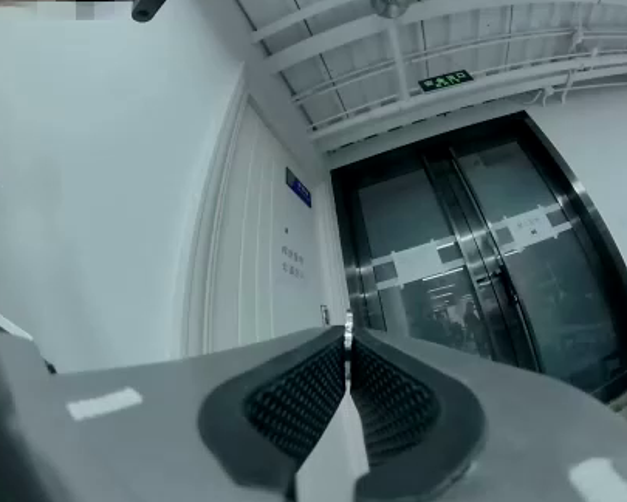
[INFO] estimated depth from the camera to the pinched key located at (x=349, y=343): 103 mm
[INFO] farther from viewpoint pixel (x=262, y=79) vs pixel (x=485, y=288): Pixel (x=485, y=288)
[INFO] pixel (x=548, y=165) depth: 1103 mm
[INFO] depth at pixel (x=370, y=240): 1671 mm
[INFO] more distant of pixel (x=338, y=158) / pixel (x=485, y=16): Pixel (x=338, y=158)
